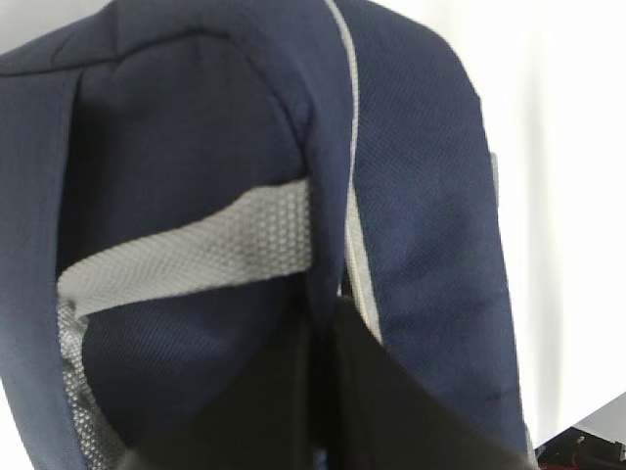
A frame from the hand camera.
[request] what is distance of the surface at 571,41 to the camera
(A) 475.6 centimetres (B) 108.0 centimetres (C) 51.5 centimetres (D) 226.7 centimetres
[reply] (C) 51.5 centimetres
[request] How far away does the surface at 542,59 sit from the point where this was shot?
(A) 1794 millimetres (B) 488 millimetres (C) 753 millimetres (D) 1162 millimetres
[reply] (B) 488 millimetres
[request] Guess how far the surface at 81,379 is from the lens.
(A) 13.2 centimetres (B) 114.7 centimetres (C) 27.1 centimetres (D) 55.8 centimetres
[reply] (A) 13.2 centimetres
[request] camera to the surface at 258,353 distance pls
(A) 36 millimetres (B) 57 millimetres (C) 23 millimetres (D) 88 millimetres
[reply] (D) 88 millimetres
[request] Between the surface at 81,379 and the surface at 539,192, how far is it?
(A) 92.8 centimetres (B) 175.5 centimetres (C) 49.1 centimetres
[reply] (C) 49.1 centimetres
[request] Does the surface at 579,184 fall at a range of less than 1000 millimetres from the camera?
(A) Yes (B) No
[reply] (A) Yes
